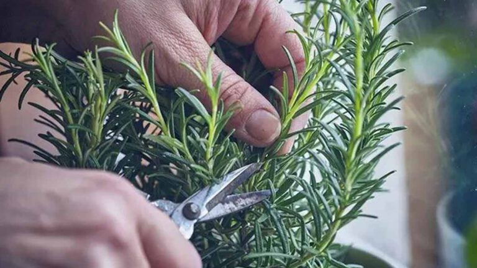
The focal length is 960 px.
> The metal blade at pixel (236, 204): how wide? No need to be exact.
Around 8 mm across.
